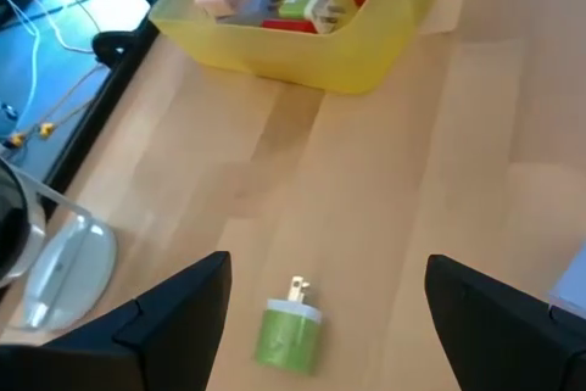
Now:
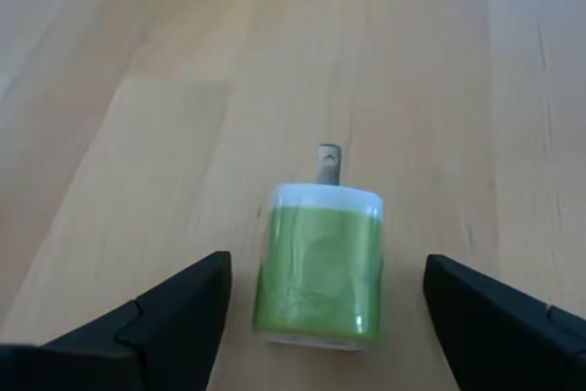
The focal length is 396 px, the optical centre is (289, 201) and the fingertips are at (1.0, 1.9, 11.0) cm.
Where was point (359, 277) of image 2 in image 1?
[295, 344]
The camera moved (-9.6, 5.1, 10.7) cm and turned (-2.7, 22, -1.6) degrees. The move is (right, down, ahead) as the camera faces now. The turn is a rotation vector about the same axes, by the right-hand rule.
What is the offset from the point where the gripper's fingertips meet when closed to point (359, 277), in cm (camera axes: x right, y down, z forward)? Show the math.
In image 1: (295, 344)
Lens distortion: small
Without the rotation = (295, 344) rotated by (2.7, -22, 1.6) degrees = (133, 331)
Shift in x = 133 - 359 = -226 px
Pixels from centre = 133 - 289 = -156 px
Depth = (focal length * move right - pixels from centre * move ahead) / shift = (396 * (-9.6) - (-156) * 10.7) / (-226) = (-3801.6 - (-1669.2)) / (-226) = -2132.4 / (-226) = 9.4 cm
Right of the camera = (x - centre x) * depth / focal length = (359 - 289) * 9.4 / 396 = 1.7 cm
Down from the camera = (y - centre y) * depth / focal length = (277 - 201) * 9.4 / 396 = 1.8 cm
Offset = (right, down, depth) - fingertips = (1.7, 1.8, 9.4) - (1.0, 1.9, 11.0) = (0.7, -0.1, -1.6) cm
Would closing now pinch that exact spot? yes
